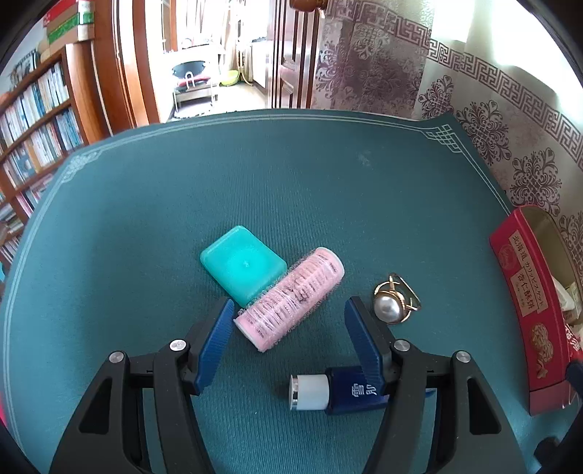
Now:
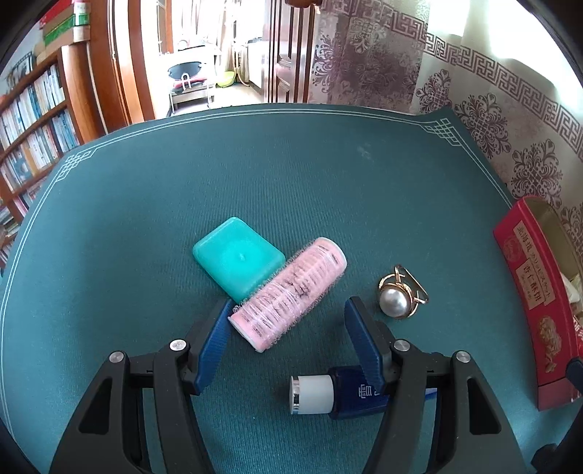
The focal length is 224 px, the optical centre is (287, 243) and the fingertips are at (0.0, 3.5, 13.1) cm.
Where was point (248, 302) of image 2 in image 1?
[252, 306]
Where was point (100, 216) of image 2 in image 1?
[106, 220]
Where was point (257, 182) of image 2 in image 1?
[260, 190]
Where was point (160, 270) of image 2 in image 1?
[168, 275]
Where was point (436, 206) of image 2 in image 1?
[434, 214]
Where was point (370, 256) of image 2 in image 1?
[367, 263]
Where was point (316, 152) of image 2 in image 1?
[318, 159]
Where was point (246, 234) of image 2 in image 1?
[251, 243]
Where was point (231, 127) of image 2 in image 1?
[235, 133]
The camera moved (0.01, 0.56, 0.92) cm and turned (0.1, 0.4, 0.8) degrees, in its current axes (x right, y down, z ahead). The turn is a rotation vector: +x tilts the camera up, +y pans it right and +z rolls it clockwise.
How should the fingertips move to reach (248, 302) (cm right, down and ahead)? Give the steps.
Match in image 1: (252, 306)
Lens distortion: small
Corrected for the turn = (252, 306) rotated by (-0.1, -0.4, -0.8) degrees = (251, 307)
Shift in y = 307 - 302 = 5 px, too small to triangulate
Depth ≈ 10.6 cm
Right of the camera = (x - centre x) · depth / focal length = (248 - 287) · 10.6 / 224 = -1.8 cm
Down from the camera = (y - centre y) · depth / focal length = (302 - 243) · 10.6 / 224 = 2.8 cm
Offset = (right, down, depth) - fingertips = (-1.8, 2.8, 10.6) - (0.0, 3.5, 13.1) = (-1.8, -0.7, -2.5) cm
If I closed now, would that point be between the fingertips? maybe
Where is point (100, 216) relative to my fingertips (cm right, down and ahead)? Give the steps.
Match in image 1: (106, 220)
Lens distortion: too large to triangulate
Depth ≈ 15.9 cm
Right of the camera ≈ -18.0 cm
Down from the camera ≈ -2.6 cm
Offset = (right, down, depth) - fingertips = (-18.0, -2.6, 15.9) - (0.0, 3.5, 13.1) = (-18.0, -6.1, 2.8) cm
If I closed now, would that point be between the fingertips? no
